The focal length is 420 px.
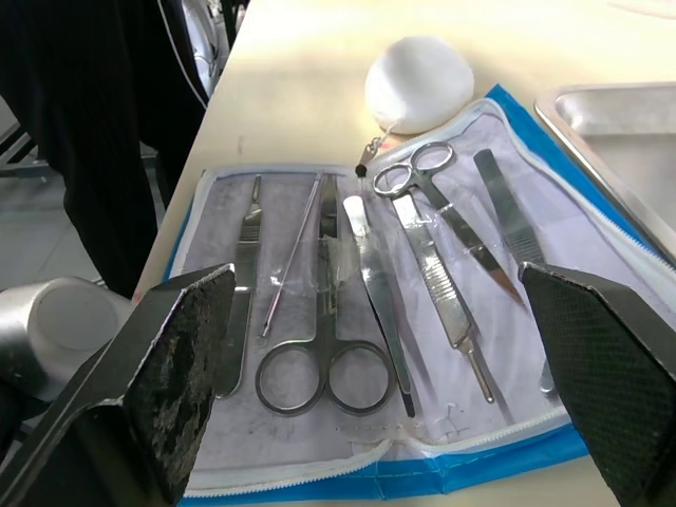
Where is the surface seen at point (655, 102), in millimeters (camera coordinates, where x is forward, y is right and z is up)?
(276, 216, 100)

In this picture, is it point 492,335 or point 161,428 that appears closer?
point 161,428

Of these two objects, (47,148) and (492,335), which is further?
(47,148)

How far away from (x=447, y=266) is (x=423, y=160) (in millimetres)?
78

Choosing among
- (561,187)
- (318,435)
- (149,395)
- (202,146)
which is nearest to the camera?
(149,395)

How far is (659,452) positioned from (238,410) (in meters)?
0.107

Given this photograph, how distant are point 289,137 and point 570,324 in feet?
0.719

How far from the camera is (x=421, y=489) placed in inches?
4.37

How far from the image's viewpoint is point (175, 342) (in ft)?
0.221

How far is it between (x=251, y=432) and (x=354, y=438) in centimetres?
3.1

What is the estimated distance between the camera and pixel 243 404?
0.131 metres

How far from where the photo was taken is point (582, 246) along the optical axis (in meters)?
0.153

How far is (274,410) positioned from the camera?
0.129m

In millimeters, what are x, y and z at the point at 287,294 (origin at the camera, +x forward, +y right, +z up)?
(163, -19, -17)

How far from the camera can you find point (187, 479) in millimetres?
70

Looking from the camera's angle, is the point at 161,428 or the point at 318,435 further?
the point at 318,435

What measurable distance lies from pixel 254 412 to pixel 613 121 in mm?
269

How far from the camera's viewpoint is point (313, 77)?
0.349 m

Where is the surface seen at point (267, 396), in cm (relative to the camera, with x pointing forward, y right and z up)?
(13.2, -2.2, -4.7)

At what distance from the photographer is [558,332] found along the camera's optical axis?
8.3 centimetres

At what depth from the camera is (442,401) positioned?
12.5 centimetres

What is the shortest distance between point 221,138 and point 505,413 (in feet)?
0.765

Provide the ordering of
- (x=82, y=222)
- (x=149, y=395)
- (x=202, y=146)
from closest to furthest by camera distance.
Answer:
(x=149, y=395) < (x=202, y=146) < (x=82, y=222)
